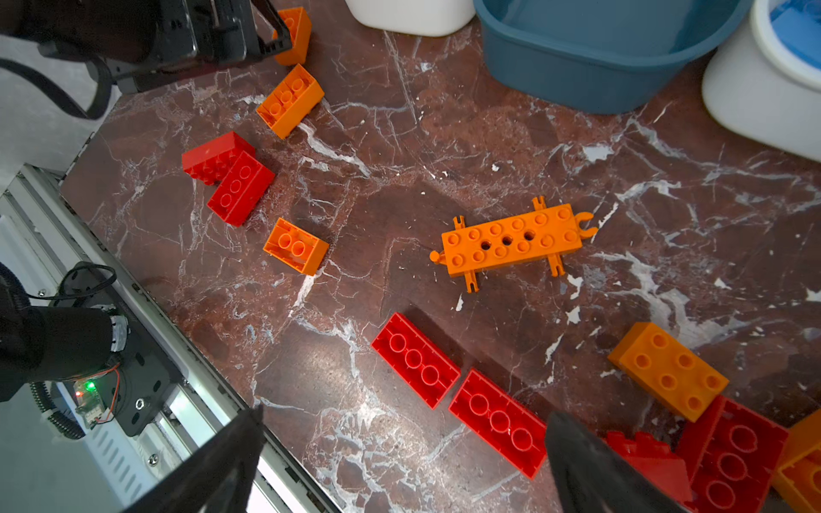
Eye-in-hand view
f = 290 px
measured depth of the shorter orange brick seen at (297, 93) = 11.6 in.
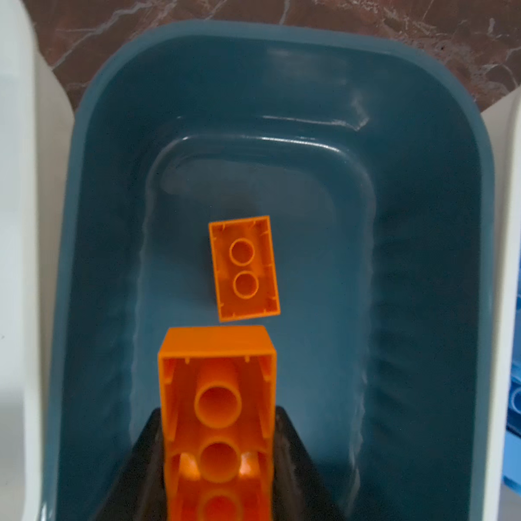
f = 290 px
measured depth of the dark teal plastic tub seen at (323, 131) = 6.4 in.
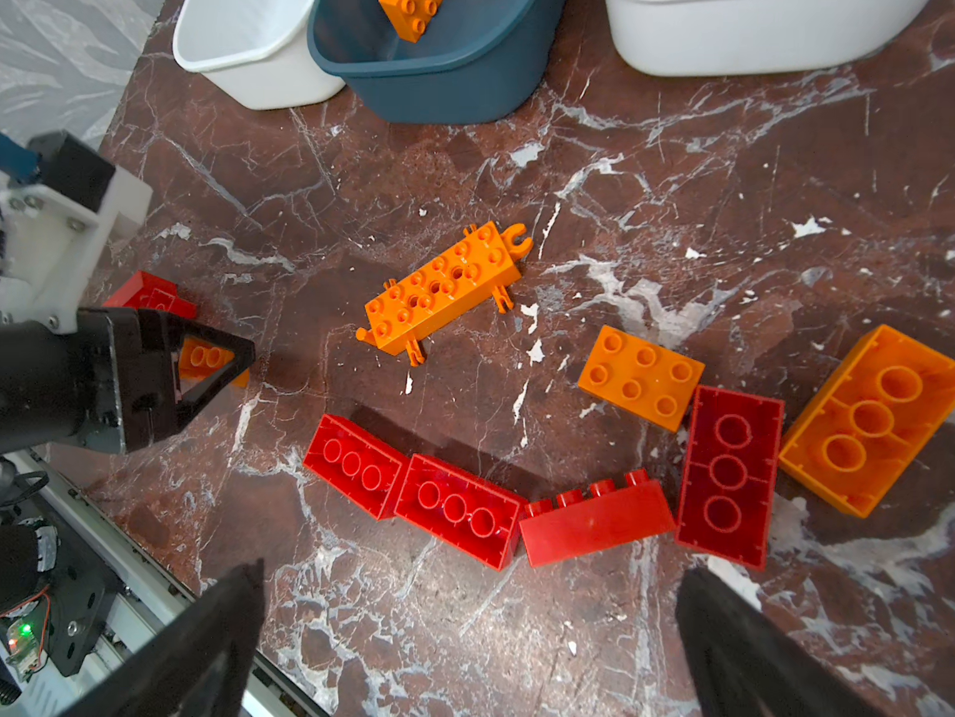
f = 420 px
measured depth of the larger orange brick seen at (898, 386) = 6.5 in.
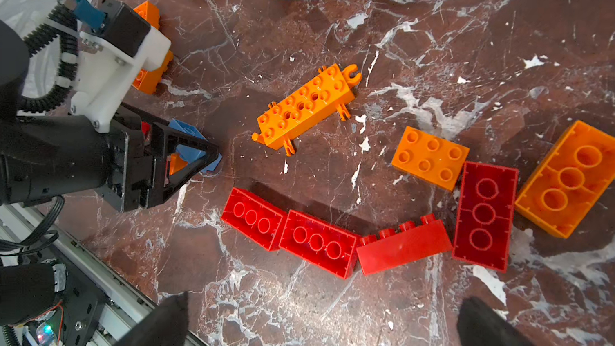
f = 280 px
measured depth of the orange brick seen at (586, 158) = 6.9 in.
